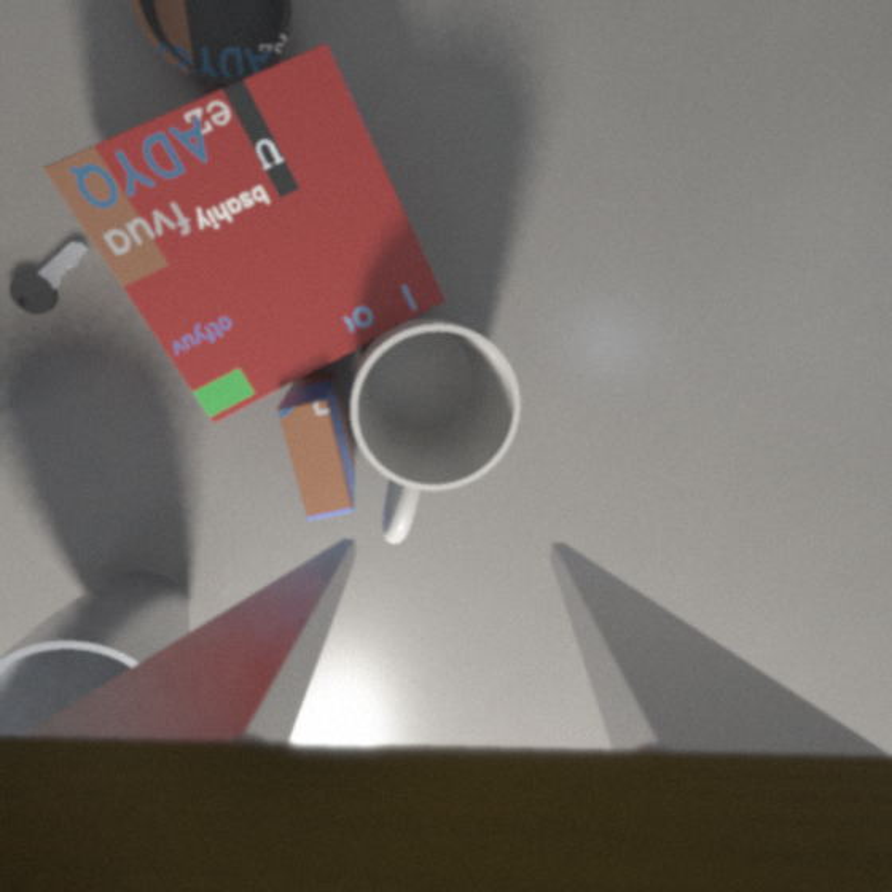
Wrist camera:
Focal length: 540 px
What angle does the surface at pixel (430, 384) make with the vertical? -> 90 deg.
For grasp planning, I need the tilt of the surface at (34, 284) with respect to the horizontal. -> 1 deg.
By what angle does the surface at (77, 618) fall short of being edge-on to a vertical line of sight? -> 6 deg.
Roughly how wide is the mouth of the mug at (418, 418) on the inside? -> 6.6 centimetres.
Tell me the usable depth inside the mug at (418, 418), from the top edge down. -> 6.8 centimetres.
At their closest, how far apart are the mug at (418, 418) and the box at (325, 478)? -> 0.8 centimetres.
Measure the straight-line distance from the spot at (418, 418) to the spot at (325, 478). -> 7.8 centimetres.
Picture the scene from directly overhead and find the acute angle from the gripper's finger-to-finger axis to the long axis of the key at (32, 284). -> 48 deg.
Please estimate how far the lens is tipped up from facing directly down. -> 20 deg.
